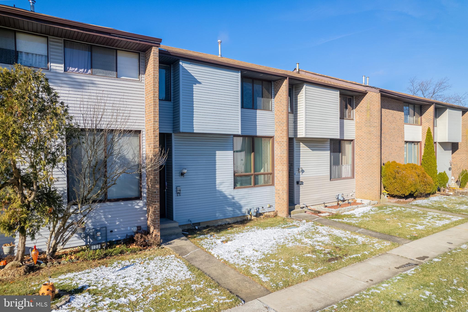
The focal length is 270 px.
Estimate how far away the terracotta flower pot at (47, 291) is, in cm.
488.3
